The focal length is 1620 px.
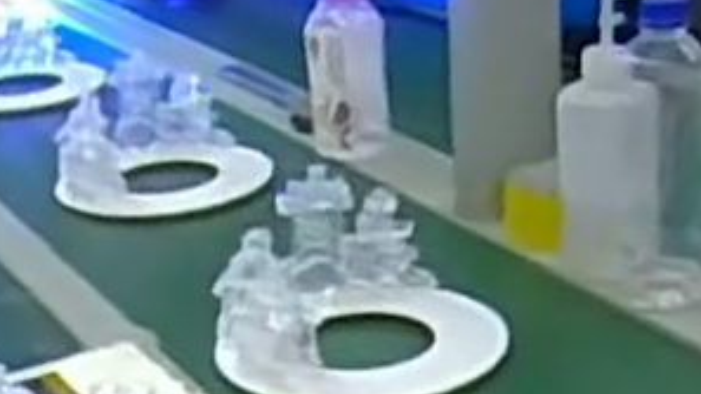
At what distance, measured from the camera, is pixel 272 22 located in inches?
91.38

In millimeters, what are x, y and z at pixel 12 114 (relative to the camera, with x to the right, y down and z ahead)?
(-375, -92, 1793)

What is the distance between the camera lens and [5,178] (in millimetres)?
1786

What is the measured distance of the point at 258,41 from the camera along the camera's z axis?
2.327 metres

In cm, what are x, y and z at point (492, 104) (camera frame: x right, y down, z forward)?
(11.1, -7.2, 128.0)

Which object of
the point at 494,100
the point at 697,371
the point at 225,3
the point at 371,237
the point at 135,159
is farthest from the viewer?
the point at 225,3

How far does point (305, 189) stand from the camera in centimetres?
115.2

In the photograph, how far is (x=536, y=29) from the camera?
1268mm

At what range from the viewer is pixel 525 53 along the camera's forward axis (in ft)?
4.174

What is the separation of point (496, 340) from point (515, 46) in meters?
0.280

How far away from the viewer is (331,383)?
1057 mm

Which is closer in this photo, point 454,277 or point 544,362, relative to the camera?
point 544,362

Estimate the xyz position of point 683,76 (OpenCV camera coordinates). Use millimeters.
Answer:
(226, -82, 1110)

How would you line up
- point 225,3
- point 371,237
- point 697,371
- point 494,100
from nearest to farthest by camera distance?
point 697,371
point 371,237
point 494,100
point 225,3

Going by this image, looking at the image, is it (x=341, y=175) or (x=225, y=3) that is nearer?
(x=341, y=175)

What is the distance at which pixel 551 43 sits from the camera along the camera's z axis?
1.272m

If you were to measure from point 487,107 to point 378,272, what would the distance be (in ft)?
0.626

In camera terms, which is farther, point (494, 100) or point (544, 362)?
point (494, 100)

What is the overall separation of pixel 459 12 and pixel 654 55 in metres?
0.205

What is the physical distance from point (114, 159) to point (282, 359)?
43.9cm

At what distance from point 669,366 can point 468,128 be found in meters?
0.299

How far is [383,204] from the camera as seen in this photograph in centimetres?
115.8

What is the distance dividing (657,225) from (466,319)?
16.2 cm
